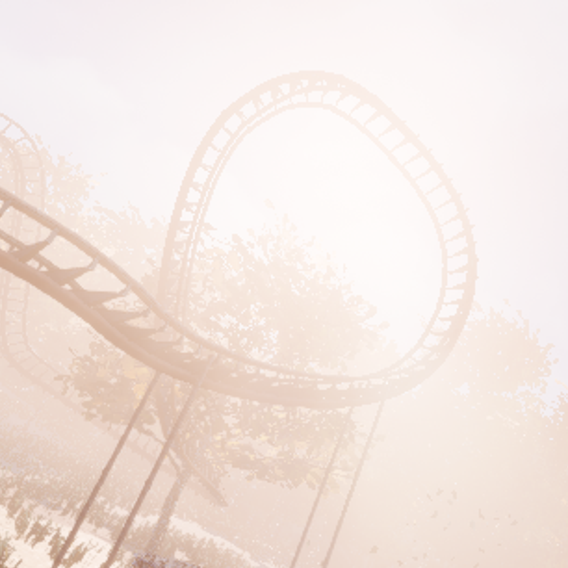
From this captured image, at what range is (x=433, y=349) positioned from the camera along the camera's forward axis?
947 inches

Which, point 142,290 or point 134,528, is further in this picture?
point 134,528

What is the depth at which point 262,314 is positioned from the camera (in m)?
32.4

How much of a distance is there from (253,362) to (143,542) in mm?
24324

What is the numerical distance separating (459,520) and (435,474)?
573 centimetres

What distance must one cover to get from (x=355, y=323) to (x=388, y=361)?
1325 inches

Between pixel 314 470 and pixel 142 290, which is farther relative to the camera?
pixel 314 470

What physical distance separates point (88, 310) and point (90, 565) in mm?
20974

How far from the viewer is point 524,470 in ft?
221

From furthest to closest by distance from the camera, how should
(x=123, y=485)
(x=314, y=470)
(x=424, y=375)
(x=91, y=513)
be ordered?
(x=123, y=485) > (x=91, y=513) > (x=314, y=470) > (x=424, y=375)

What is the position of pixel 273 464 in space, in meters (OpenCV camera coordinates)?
(-0.32, 10.19, 33.11)

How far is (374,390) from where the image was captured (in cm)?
2336

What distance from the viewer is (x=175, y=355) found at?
60.9 ft

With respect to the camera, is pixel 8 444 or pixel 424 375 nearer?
pixel 424 375

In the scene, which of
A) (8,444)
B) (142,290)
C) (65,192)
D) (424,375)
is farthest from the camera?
(65,192)

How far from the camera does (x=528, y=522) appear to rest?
58.0 metres

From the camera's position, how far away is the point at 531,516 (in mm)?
58976

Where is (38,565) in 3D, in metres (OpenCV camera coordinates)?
(-10.44, 12.53, 27.93)

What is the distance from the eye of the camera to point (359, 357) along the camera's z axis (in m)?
66.4

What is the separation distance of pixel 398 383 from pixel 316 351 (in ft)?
38.4

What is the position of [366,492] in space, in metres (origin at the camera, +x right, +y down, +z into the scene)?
(11.07, 27.43, 74.91)

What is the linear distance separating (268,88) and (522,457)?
185 feet

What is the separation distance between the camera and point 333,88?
24.8 metres
